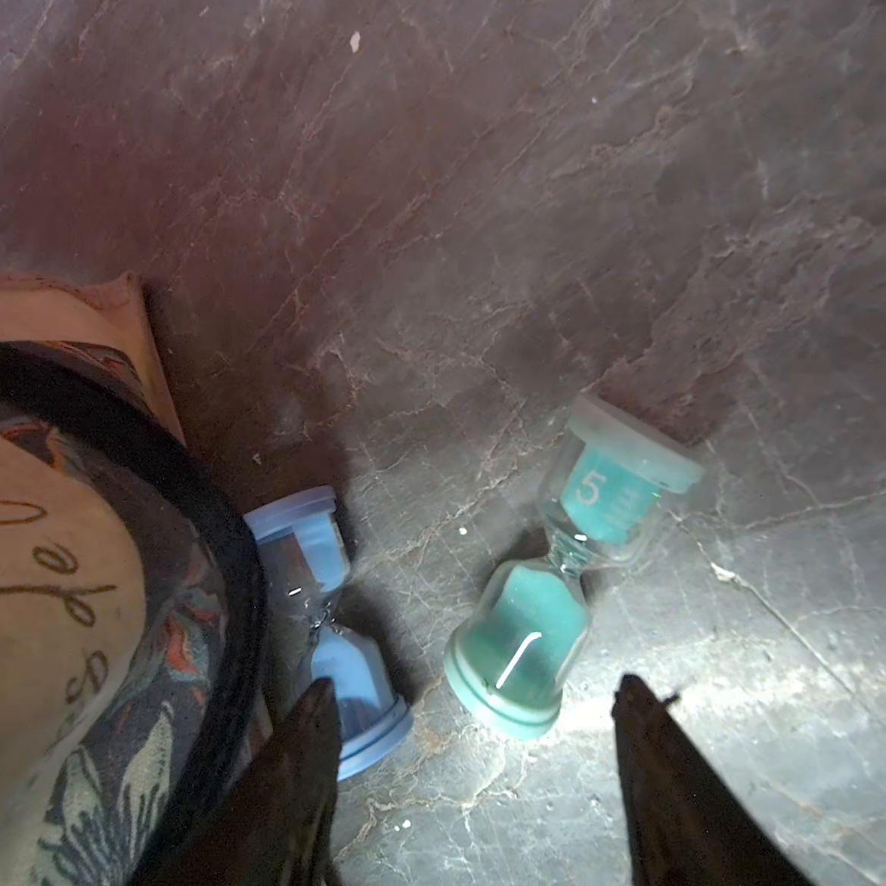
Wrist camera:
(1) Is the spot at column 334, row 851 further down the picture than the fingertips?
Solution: Yes.
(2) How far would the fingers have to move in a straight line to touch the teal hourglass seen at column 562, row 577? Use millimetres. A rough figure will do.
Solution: 85 mm.
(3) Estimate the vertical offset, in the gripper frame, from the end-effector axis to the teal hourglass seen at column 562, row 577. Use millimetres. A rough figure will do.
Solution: Down by 34 mm.
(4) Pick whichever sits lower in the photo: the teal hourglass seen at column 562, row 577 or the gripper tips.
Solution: The gripper tips.
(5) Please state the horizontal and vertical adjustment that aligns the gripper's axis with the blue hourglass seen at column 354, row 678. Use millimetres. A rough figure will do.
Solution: Left by 47 mm and down by 87 mm.
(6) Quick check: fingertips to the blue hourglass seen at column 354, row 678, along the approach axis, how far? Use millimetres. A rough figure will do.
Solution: 76 mm.
